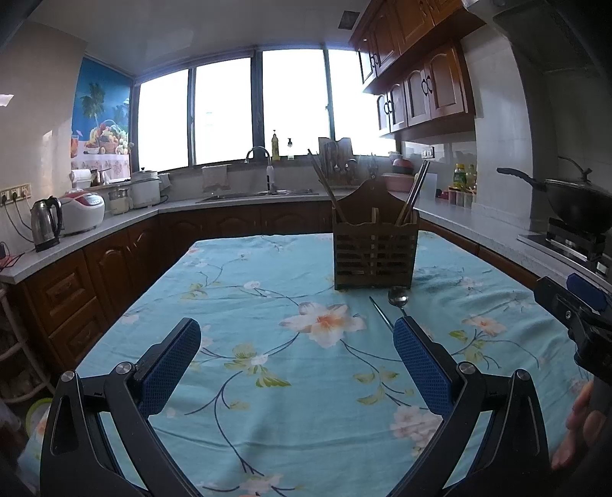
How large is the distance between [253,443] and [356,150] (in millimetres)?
2161

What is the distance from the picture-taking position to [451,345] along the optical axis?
0.227 metres

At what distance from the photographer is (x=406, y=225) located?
1.133 ft

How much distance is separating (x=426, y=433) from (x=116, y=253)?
1.304 meters

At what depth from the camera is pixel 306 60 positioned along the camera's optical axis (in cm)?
167.7

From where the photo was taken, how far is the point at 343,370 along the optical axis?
22.1 cm

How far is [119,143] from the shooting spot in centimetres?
158.3

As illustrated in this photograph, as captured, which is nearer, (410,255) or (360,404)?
(360,404)

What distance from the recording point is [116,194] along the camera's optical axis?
1.354 m

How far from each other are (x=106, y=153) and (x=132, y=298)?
137.8 cm

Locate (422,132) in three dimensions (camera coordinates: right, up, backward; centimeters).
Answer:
(88.3, 82.7, -131.5)

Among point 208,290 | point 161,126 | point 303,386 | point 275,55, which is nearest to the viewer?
point 303,386

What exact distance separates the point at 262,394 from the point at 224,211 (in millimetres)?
1301

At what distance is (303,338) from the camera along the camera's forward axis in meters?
0.276

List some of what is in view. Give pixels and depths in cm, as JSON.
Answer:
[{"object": "metal spoon", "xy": [398, 296], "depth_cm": 33.3}, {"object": "turquoise floral tablecloth", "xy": [245, 329], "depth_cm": 29.7}, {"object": "thin metal chopstick", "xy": [380, 311], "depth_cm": 31.5}, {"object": "slatted wooden utensil holder", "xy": [374, 252], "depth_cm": 36.6}]

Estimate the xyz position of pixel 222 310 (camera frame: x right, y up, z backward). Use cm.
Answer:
(-11.1, -9.0, -34.1)

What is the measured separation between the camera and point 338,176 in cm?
167.4

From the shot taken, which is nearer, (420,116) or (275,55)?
(420,116)
